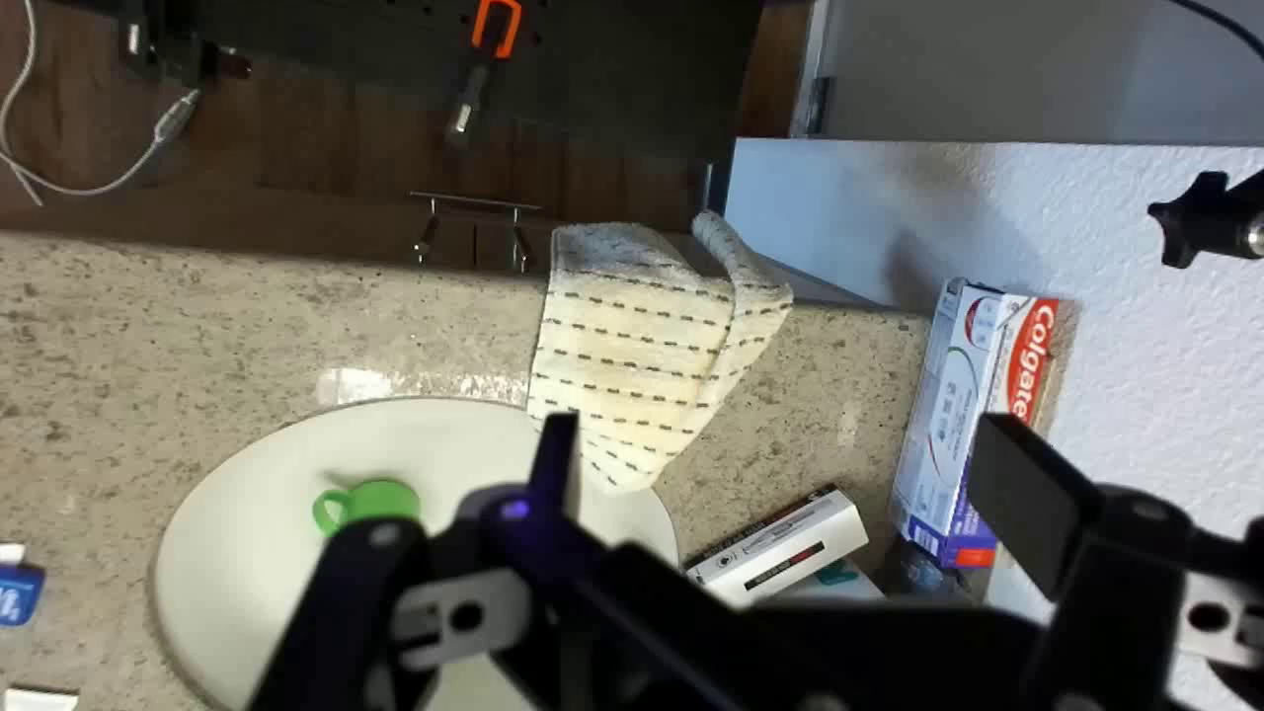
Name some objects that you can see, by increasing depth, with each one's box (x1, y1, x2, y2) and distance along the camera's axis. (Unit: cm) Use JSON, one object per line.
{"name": "blue packet", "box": [0, 566, 44, 627], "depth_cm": 51.6}
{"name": "Colgate toothpaste box", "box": [891, 278, 1060, 568], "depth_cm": 55.9}
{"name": "white oval sink", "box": [154, 398, 678, 711], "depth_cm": 56.1}
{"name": "white striped cloth", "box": [527, 212, 793, 492], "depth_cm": 56.4}
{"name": "white small box", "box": [684, 485, 868, 607], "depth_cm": 63.7}

